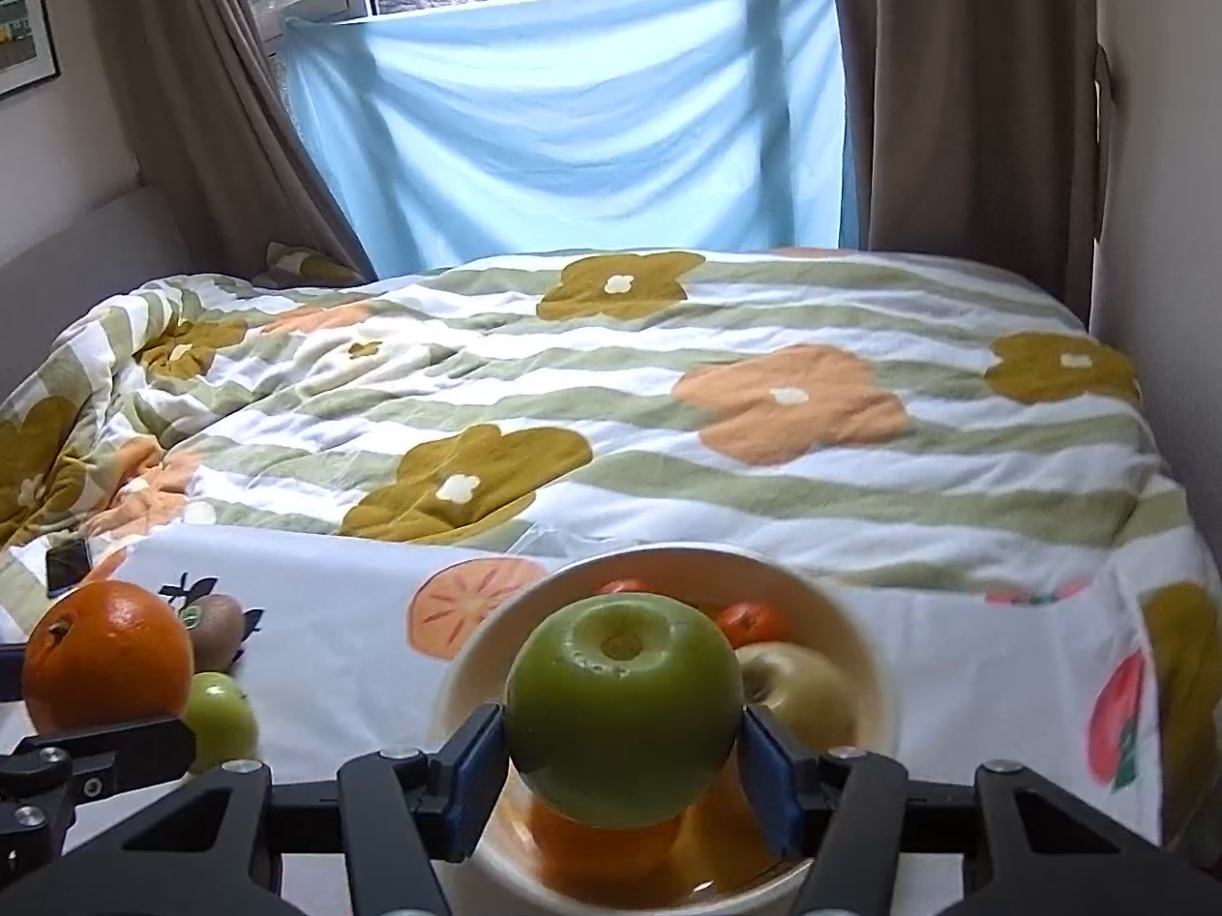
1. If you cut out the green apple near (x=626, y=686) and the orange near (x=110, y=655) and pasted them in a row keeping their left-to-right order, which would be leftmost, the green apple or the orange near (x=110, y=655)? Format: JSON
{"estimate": "the orange"}
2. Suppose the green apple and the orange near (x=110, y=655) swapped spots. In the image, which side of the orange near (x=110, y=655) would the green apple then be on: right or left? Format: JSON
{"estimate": "left"}
